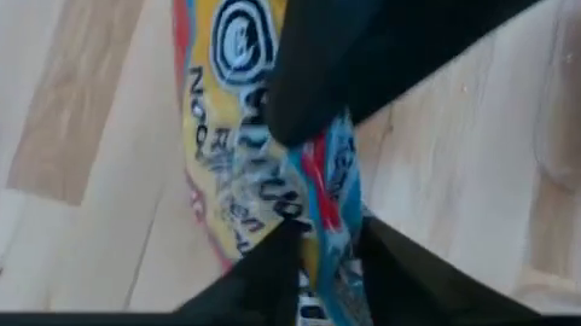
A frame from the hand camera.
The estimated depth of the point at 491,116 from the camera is 9.5 in.
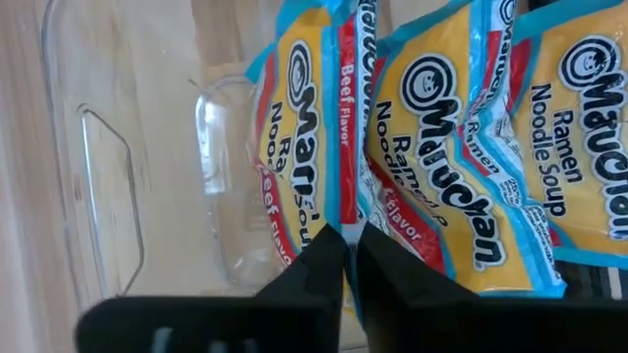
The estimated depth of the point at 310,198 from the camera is 4.4 in.
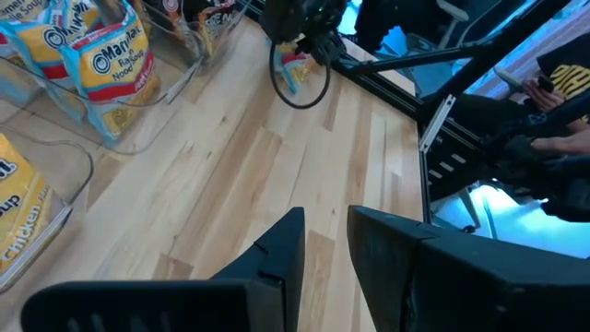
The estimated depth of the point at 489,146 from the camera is 32.5 in.
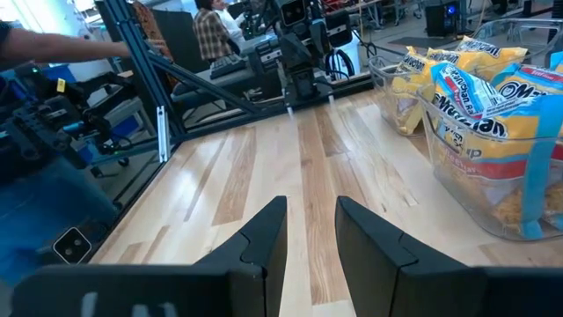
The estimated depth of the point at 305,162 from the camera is 18.0 in.
